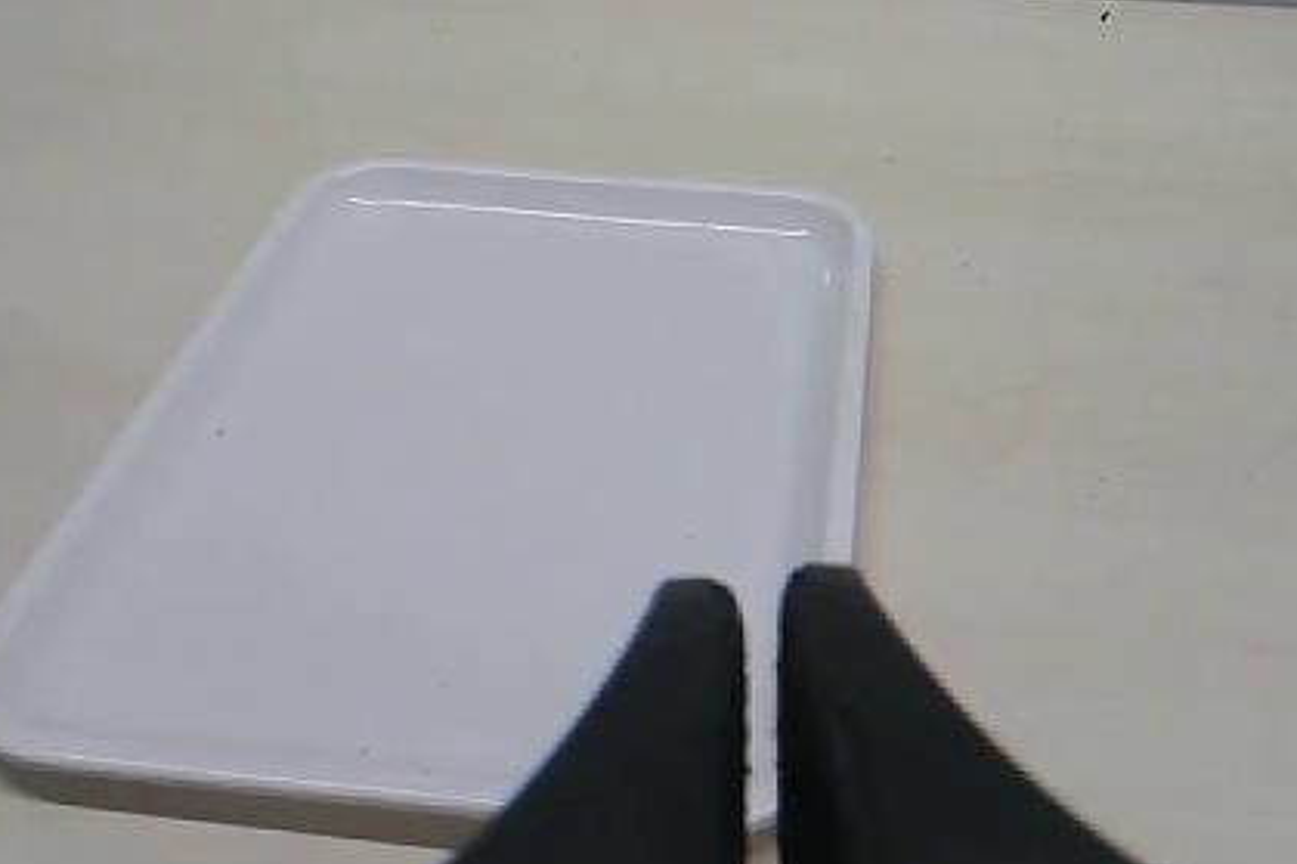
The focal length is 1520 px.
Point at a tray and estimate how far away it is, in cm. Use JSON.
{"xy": [478, 404], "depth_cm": 44.6}
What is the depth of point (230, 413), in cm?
44.0
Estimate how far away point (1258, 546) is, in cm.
40.2
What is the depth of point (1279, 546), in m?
0.402
